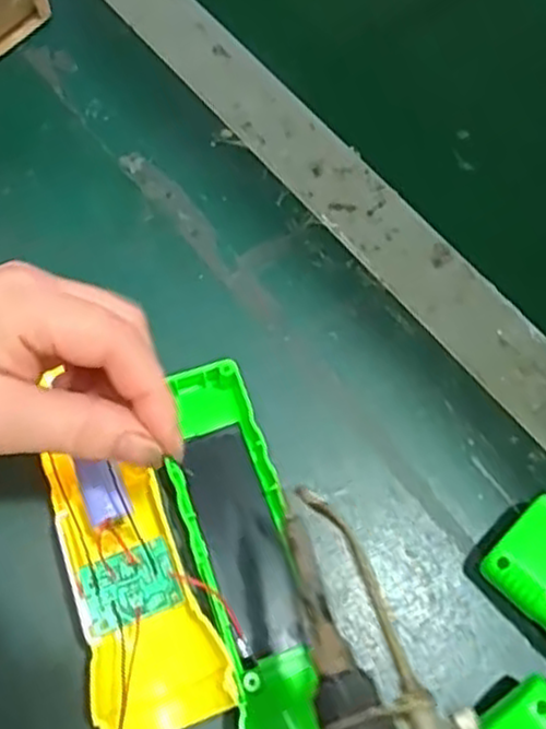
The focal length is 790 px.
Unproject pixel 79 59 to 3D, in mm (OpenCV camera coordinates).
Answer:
(-107, -168, 411)

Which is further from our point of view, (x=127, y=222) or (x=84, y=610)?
(x=127, y=222)

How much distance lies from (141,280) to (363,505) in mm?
145

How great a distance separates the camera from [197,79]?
1.337 feet

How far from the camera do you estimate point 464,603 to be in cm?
34.5

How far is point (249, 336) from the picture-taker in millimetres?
372

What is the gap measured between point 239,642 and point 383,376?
0.131 meters

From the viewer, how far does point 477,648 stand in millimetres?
340

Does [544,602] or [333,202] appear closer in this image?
[544,602]

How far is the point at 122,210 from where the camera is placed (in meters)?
0.387

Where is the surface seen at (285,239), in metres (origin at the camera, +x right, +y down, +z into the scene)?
(0.006, -0.062, 0.389)

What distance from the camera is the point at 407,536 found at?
35.1cm

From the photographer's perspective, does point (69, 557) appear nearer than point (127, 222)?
Yes

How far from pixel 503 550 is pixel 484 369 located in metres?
0.084

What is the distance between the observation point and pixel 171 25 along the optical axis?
1.376 feet

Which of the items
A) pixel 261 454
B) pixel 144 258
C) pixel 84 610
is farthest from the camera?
pixel 144 258

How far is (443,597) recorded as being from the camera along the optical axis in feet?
1.130

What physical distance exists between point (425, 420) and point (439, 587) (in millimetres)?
70

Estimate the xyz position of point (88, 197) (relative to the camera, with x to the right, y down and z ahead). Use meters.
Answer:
(-0.094, -0.085, 0.388)

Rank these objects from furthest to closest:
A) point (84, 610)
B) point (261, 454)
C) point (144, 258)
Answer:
point (144, 258)
point (261, 454)
point (84, 610)

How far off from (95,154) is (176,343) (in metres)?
0.113

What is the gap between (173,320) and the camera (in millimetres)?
373

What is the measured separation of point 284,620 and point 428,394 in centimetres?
11.9
